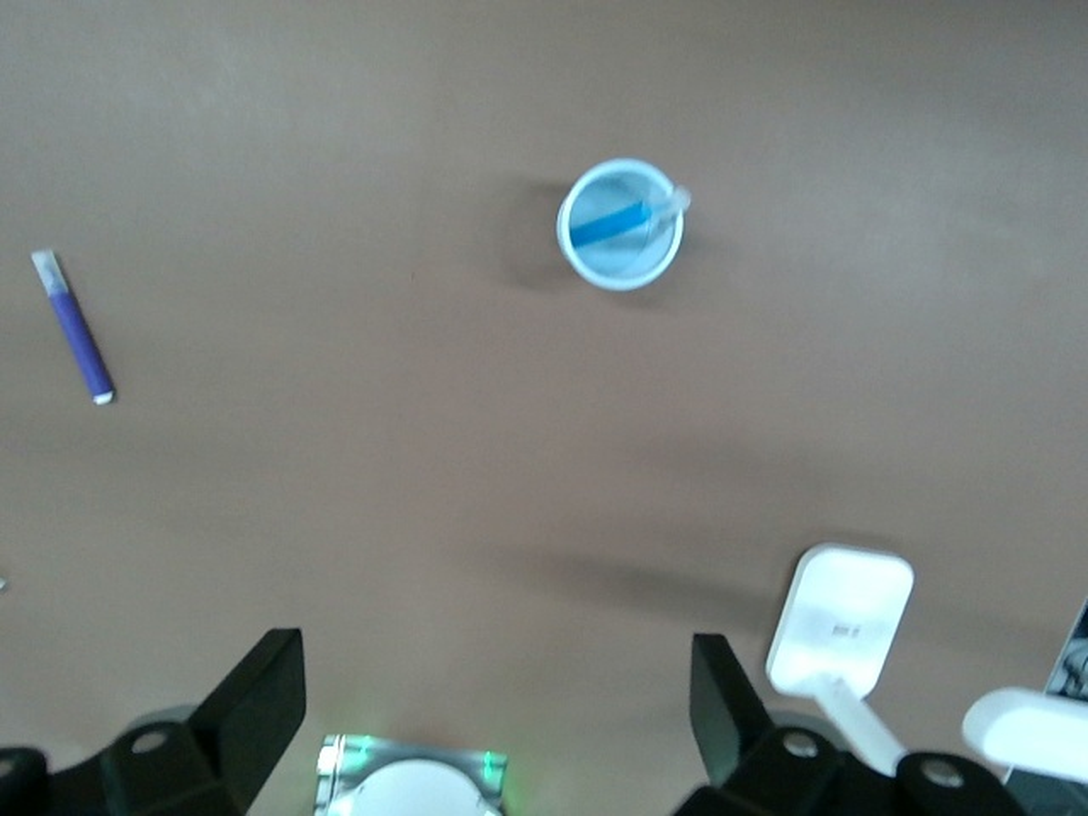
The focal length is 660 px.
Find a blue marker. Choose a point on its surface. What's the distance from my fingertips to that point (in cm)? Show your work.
Where the fingertips would meet: at (505, 650), depth ≈ 16.4 cm
Blue marker: at (70, 318), depth ≈ 55.8 cm
Forward = object depth - fingertip depth = 55.8 - 16.4 = 39.4 cm
Right of the fingertips ≈ -39.8 cm
Down from the fingertips ≈ -13.9 cm
Straight-line distance = sqrt(forward^2 + right^2 + down^2) = sqrt(39.4^2 + (-39.8)^2 + (-13.9)^2) = 57.7 cm
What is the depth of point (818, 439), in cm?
63.5
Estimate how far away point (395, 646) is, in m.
0.668
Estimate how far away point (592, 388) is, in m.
0.610
